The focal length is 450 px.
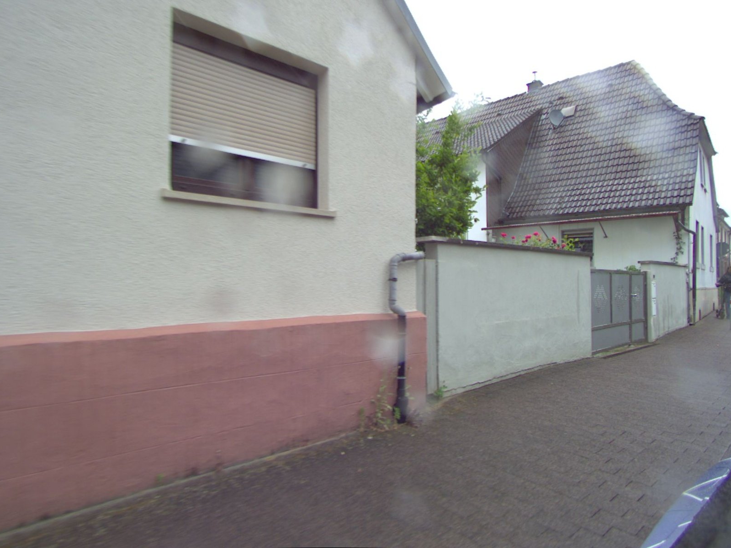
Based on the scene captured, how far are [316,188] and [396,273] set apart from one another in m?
1.24

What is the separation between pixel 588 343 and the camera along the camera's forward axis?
27.2 feet

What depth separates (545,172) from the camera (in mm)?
17254

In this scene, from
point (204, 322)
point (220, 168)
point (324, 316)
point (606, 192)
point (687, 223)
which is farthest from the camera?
point (606, 192)

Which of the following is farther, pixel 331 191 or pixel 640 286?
pixel 640 286

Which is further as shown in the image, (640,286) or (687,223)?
(687,223)

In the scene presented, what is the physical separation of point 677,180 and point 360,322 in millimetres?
13612

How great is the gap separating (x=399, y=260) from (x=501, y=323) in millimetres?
2168

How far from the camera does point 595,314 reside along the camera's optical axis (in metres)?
8.78

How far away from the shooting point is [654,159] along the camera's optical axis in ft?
49.4

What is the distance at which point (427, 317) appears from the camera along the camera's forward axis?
4913 millimetres

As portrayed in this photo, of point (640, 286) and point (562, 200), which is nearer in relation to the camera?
point (640, 286)

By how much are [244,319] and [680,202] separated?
45.5ft

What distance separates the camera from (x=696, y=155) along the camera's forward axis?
46.8 feet

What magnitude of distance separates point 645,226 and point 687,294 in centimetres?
223

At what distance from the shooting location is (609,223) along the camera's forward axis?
14.8 metres

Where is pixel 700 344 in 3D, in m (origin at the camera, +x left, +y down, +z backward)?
(-7.12, 1.45, -10.23)

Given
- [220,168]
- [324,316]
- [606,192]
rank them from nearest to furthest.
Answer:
[324,316] → [220,168] → [606,192]

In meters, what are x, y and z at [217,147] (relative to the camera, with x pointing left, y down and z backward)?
(1.19, -0.97, -3.55)

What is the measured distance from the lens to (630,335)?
9.89 m

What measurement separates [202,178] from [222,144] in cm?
34

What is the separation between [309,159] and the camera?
167 inches

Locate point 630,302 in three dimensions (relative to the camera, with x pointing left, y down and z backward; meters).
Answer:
(-5.65, 0.59, -10.16)
